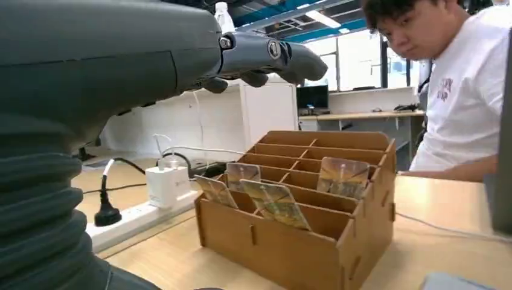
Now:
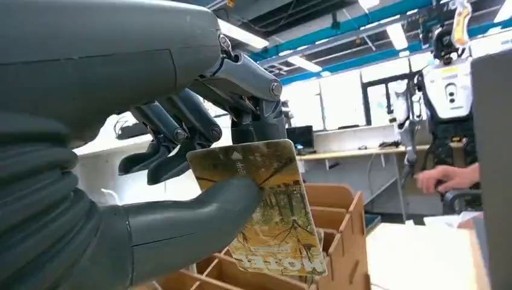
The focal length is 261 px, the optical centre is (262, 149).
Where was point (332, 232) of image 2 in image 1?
[372, 166]
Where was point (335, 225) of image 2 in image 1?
[374, 161]
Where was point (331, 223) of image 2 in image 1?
[368, 162]
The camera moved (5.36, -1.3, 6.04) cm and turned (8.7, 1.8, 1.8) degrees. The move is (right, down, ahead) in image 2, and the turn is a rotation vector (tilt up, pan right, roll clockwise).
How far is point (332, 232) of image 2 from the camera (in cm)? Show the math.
Match in image 1: (372, 166)
Lens distortion: small
Corrected for the turn = (372, 166) rotated by (-8.7, -1.8, -1.8) degrees = (366, 203)
Parallax in x = 366 − 332 = 34 px
Pixels from centre = 366 − 262 = 104 px
Depth = (focal length × move right − pixels from centre × move ahead) / parallax = (261 × 5.36 − 104 × 6.04) / 34 = (1398.96 − 628.16) / 34 = 770.8 / 34 = 22.7 cm
